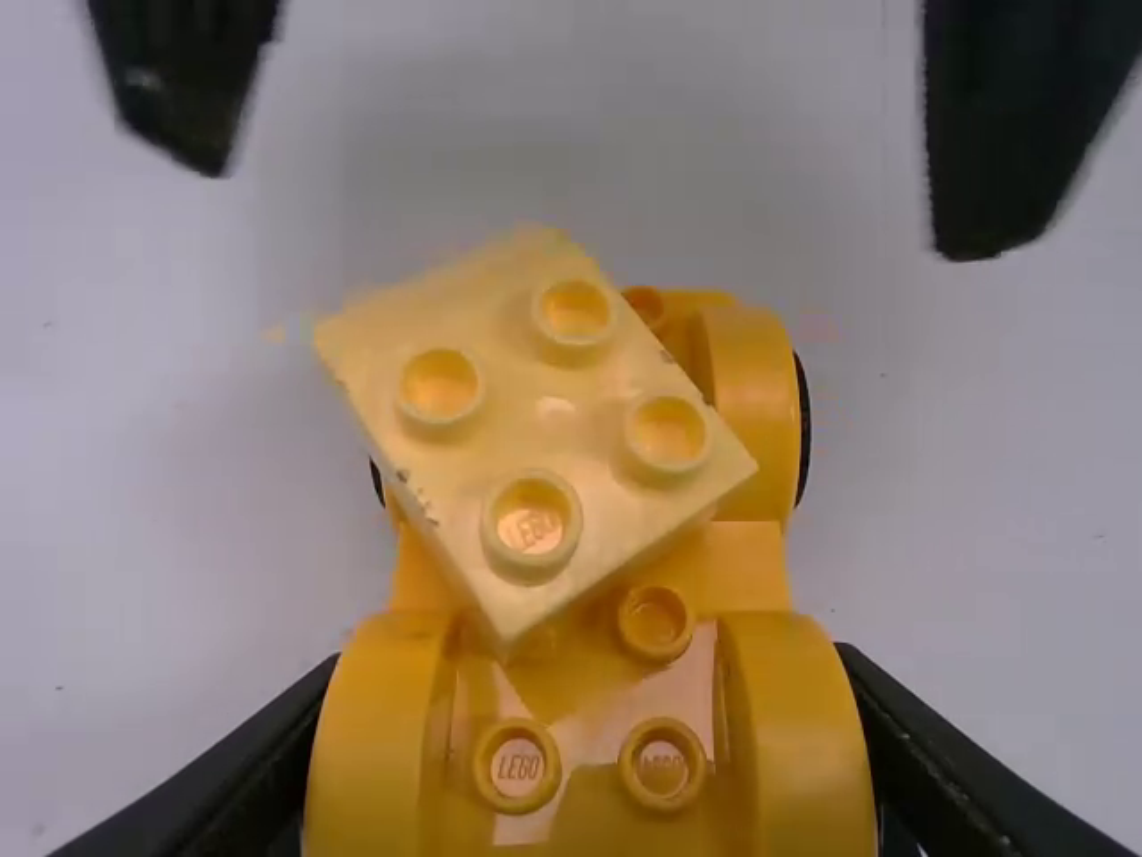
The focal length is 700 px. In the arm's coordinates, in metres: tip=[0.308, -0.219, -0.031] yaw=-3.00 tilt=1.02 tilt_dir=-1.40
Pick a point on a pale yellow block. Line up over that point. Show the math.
Pale yellow block: pixel (534, 447)
Spot straight below the gripper: (589, 688)
Gap right in the image ≈ -0.004 m
Gap up in the image ≈ 0.016 m
Image right, in the arm's axes = (cos(yaw), sin(yaw)) = (cos(-3.00), sin(-3.00)) = (-0.990, -0.141)
Image up, in the arm's axes = (-sin(yaw), cos(yaw)) = (0.141, -0.990)
Move = gap right * image right + gap up * image up = -0.004 * (-0.990, -0.141) + 0.016 * (0.141, -0.990) = (0.006, -0.015) m
Target = tip + move = (0.308, -0.219) + (0.006, -0.015) = (0.314, -0.234) m
Length of the move = sqrt(0.006^2 + (-0.015)^2) = 0.016 m
Lined up already (within 0.02 m)? 0.016 < 0.02, so yes
